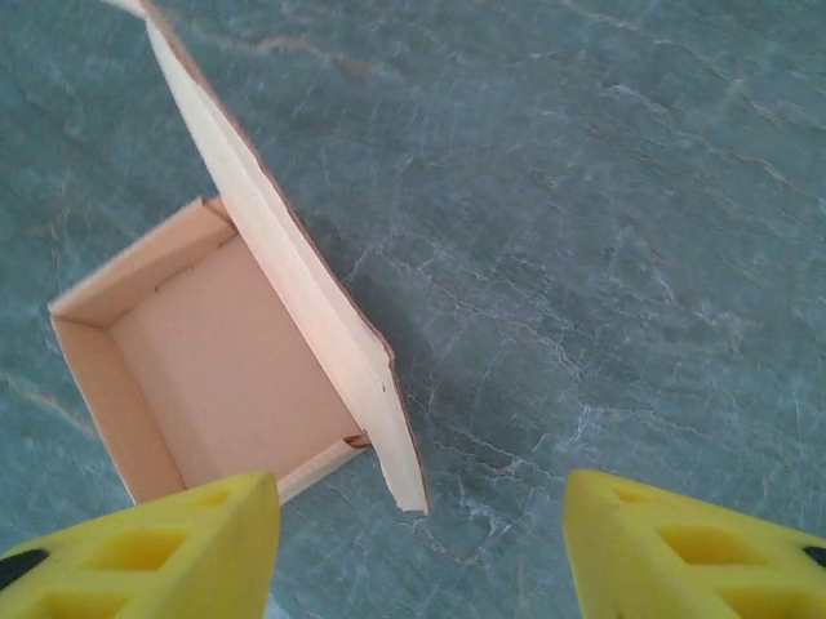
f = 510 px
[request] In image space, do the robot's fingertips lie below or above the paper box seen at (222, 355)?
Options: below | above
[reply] below
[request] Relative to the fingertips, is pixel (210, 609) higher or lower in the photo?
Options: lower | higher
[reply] lower
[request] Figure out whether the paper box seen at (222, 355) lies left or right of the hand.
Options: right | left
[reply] left
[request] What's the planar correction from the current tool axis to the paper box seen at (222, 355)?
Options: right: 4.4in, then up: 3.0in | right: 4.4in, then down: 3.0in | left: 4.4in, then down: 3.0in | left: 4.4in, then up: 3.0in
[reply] left: 4.4in, then down: 3.0in
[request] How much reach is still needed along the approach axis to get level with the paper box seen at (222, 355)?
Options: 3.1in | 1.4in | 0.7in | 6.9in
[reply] 6.9in
